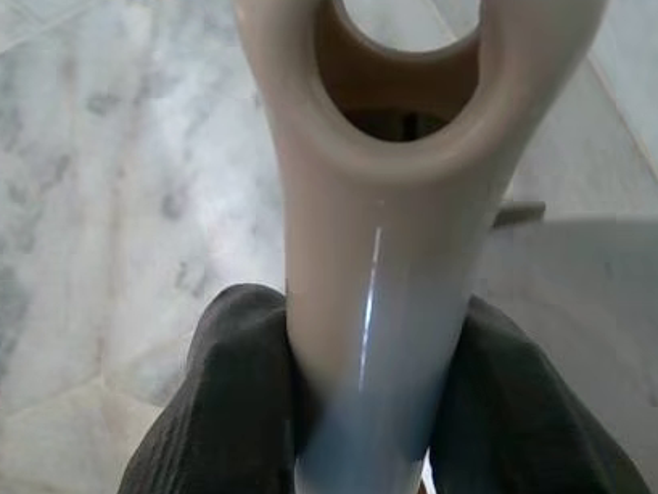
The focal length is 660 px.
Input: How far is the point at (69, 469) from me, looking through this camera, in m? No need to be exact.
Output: 0.67
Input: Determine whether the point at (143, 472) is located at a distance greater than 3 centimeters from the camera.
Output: Yes.
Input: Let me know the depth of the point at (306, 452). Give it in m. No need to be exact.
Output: 0.09
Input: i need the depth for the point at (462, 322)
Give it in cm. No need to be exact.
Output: 8
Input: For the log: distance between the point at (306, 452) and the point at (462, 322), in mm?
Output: 28
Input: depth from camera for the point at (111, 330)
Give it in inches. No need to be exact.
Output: 26
